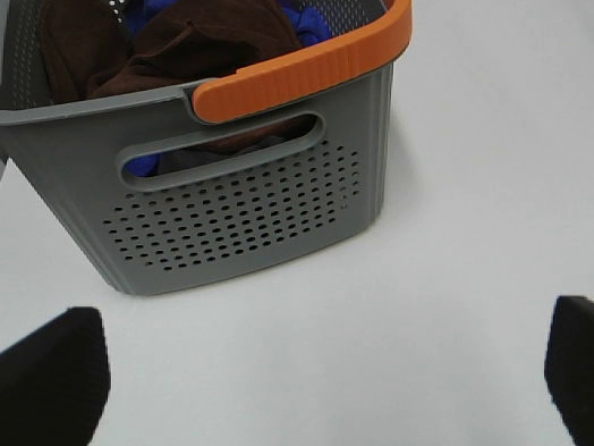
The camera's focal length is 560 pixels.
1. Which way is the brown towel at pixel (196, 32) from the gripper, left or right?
left
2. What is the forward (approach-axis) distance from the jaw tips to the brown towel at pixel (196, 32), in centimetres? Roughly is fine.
37 centimetres
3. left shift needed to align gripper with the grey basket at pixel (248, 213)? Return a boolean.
true
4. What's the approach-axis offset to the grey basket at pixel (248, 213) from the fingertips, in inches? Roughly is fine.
10 inches
